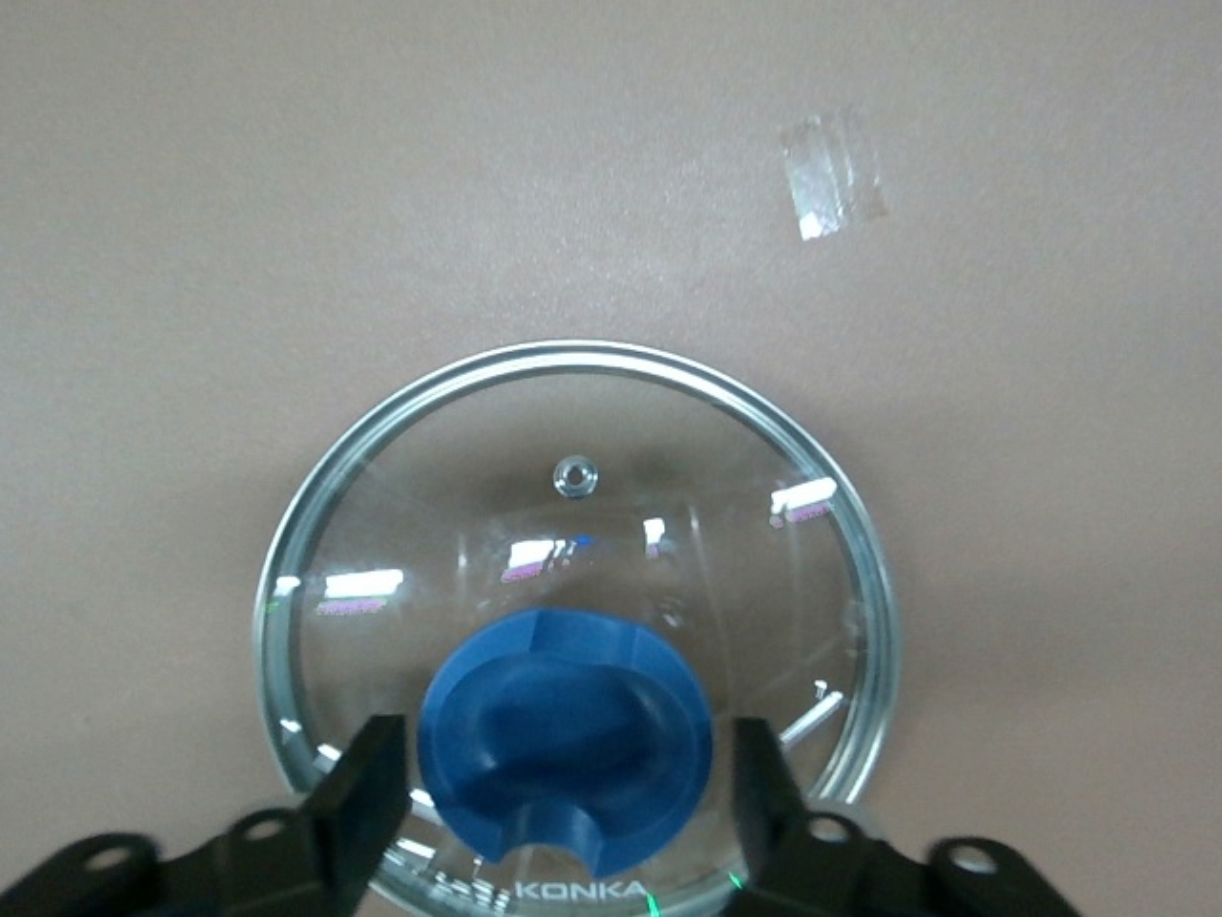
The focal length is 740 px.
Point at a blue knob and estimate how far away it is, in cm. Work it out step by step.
Pixel: (568, 736)
Endpoints: (418, 716), (710, 765)
Span in the image = √((710 - 418)² + (765 - 716)²) = 296 px
Actual span ≈ 6.6 cm
Depth = focal length · actual span / span in the image = 740 · 6.6 / 296 = 16.5 cm
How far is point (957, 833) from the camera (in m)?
0.214
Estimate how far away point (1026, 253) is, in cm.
19.1
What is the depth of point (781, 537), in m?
0.199
